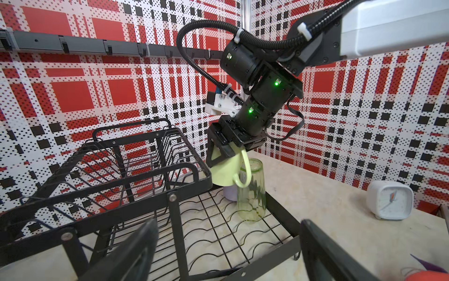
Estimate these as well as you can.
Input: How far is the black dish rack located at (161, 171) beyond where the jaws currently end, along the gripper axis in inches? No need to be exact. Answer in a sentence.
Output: The black dish rack located at (161, 171) is 3 inches ahead.
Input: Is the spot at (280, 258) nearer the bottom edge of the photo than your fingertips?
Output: Yes.
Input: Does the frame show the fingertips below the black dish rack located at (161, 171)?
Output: Yes.
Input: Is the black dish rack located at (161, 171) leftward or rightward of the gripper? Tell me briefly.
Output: left
